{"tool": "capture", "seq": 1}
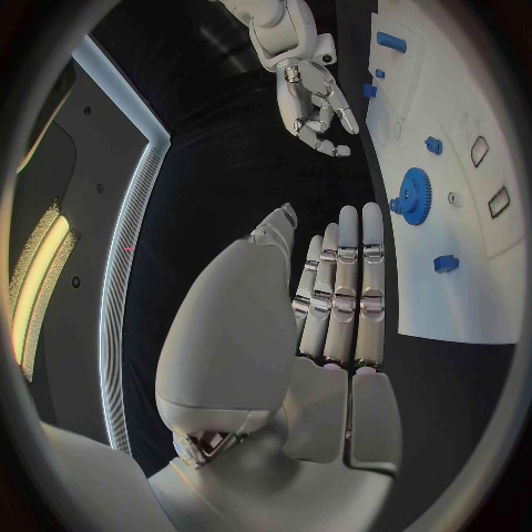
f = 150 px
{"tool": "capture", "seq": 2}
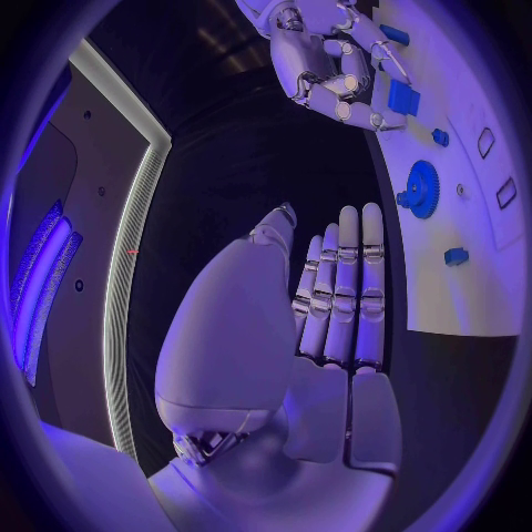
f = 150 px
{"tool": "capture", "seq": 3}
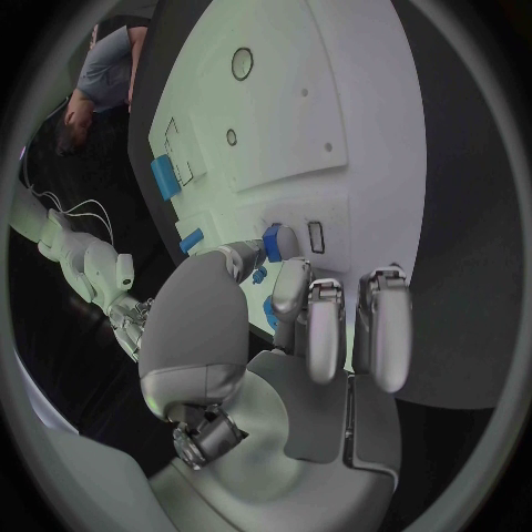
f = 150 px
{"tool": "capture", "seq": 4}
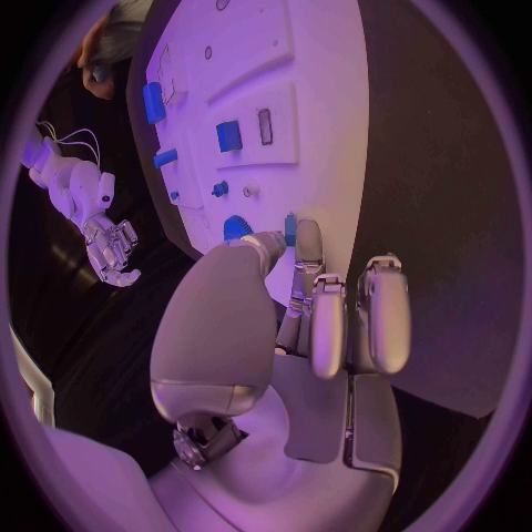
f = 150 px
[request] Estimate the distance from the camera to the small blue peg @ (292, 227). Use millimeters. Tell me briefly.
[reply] I'd say 143 mm.
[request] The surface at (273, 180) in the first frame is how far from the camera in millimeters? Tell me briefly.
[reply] That's 741 mm.
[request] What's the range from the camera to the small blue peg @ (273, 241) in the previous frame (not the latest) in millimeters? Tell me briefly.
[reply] Around 123 mm.
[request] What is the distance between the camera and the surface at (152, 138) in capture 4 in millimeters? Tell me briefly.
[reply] Somewhere near 257 mm.
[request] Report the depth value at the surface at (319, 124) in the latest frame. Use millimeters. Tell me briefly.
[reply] Close to 89 mm.
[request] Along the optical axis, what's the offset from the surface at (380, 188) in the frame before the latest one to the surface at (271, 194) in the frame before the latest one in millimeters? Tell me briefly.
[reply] by 53 mm
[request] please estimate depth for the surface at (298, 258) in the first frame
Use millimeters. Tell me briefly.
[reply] About 625 mm from the camera.
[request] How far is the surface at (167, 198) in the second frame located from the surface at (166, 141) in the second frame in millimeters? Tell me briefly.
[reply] That's roughly 750 mm.
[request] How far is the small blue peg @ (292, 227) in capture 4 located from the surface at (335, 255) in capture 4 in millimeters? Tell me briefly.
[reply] Roughly 48 mm.
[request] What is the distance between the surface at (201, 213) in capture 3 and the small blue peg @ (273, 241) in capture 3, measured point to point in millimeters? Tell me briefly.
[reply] I get 141 mm.
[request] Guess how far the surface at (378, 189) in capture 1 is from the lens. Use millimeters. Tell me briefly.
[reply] 248 mm, roughly.
